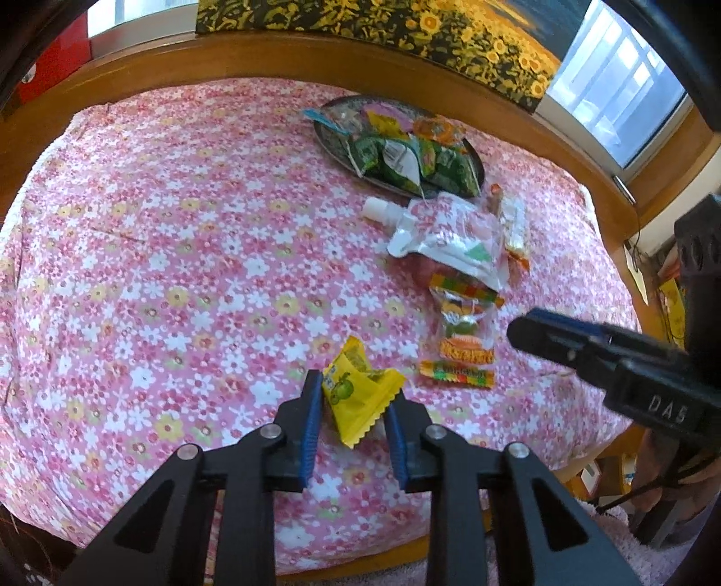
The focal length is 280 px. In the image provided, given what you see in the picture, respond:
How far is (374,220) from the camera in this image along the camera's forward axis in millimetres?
177

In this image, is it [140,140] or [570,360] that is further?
[140,140]

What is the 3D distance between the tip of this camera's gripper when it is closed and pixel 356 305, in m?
0.04

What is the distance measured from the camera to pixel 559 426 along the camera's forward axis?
128 millimetres

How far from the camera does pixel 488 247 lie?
152mm

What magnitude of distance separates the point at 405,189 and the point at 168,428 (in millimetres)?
208

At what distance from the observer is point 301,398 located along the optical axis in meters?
0.10

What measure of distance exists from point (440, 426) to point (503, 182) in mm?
309

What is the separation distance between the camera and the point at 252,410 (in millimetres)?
110

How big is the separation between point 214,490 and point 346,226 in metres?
0.16

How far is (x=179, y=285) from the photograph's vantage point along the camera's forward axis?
5.06 inches

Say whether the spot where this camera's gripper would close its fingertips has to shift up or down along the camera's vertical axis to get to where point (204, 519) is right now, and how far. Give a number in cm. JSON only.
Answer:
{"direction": "down", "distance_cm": 2.4}

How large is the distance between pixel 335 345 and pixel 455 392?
7.1 centimetres

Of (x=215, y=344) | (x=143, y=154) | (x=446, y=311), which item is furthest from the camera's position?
(x=143, y=154)

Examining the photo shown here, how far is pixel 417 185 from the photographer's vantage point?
18.4cm

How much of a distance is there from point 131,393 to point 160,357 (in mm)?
24

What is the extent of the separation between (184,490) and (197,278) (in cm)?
11.3

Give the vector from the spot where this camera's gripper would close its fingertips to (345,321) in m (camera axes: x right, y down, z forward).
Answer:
(-0.002, -0.027, 0.017)

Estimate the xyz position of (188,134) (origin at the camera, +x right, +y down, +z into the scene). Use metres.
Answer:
(-0.150, -0.161, 0.187)

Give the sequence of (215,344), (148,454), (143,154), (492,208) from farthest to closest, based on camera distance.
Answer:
(492,208) > (143,154) > (215,344) > (148,454)

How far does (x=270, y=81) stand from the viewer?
0.702 ft

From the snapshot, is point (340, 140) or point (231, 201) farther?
point (340, 140)

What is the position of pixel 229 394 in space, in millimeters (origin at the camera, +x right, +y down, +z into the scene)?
(-53, 39, 111)

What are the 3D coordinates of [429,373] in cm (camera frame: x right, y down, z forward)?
(4.2, 3.5, 13.8)

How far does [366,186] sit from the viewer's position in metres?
0.20

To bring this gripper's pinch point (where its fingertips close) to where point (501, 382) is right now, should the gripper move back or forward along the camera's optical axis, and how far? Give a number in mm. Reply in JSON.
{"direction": "forward", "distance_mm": 20}

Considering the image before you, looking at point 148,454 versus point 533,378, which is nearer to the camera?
point 148,454
